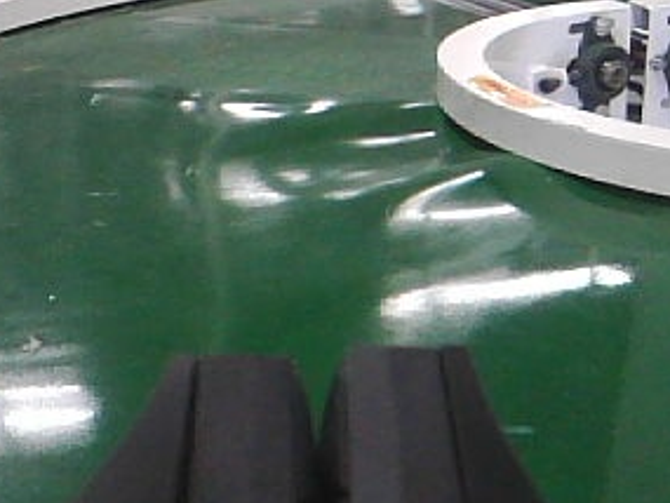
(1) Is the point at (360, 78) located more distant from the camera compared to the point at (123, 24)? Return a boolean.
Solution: False
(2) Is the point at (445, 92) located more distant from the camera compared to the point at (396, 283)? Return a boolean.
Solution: True
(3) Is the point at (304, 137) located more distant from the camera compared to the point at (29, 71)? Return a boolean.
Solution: False
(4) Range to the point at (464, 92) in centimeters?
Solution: 85.7
